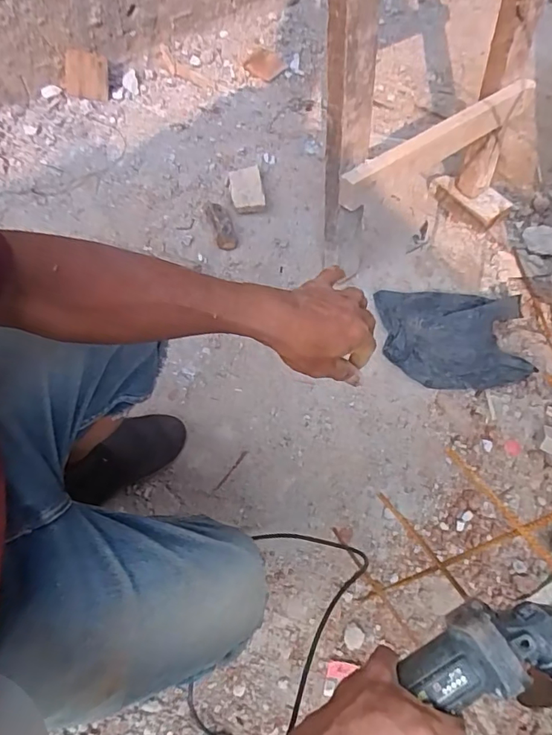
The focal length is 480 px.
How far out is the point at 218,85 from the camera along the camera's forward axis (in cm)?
124.2

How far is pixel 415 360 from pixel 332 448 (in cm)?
22.8

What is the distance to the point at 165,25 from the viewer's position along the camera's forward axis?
1195 mm

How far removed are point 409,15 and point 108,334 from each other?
5.011 ft

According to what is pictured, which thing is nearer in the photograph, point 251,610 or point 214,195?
point 251,610

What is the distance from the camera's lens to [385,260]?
102.9cm

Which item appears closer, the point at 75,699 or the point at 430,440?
the point at 75,699

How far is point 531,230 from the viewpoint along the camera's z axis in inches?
44.08

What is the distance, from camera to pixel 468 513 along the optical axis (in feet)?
2.716

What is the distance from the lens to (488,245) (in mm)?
1087

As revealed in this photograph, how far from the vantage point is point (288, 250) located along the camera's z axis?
994 mm

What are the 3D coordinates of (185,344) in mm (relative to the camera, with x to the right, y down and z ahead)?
(-171, -44, 910)

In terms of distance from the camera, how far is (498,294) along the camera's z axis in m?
1.022

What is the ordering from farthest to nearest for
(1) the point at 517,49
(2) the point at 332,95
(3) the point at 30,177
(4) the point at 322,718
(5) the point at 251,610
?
(3) the point at 30,177 > (1) the point at 517,49 > (2) the point at 332,95 > (5) the point at 251,610 > (4) the point at 322,718

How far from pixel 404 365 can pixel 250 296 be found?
0.566 meters

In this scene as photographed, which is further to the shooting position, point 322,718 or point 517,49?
point 517,49

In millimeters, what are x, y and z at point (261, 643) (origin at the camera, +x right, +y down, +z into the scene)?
(-22, 417, 730)

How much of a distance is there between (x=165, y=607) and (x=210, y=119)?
42.49 inches

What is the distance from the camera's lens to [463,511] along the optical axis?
32.62 inches

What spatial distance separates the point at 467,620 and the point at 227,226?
2.546 ft

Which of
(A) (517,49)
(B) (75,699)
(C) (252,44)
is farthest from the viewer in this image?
(C) (252,44)

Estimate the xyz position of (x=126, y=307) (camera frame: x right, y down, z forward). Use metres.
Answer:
(-0.117, -0.047, 0.380)

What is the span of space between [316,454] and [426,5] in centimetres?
140.5
